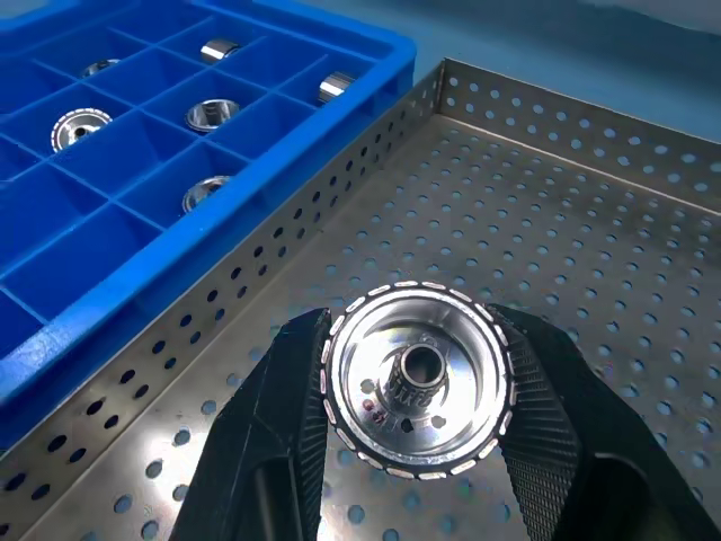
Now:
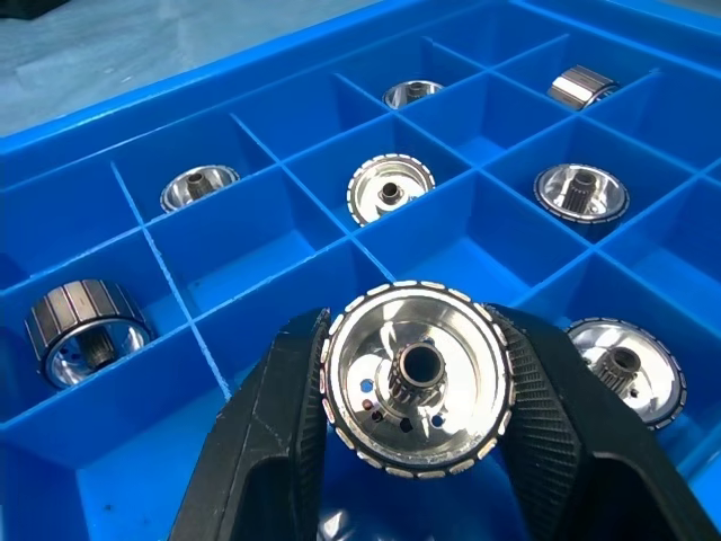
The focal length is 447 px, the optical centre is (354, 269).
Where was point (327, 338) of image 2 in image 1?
on the gripper
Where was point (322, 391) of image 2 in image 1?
on the gripper
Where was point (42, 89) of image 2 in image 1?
out of view
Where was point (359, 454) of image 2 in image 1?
on the gripper
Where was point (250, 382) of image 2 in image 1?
on the gripper
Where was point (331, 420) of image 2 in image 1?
on the gripper
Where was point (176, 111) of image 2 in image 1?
out of view
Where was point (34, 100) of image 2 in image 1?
out of view
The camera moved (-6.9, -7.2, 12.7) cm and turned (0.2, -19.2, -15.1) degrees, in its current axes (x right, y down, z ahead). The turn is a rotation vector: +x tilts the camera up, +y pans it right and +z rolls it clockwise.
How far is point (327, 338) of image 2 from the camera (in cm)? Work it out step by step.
Same point in image 1: it moves with the camera, so can't triangulate
Depth by eye ≈ 8.7 cm
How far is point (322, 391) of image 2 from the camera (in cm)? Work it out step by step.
Same point in image 1: it moves with the camera, so can't triangulate
Depth by eye ≈ 8.0 cm
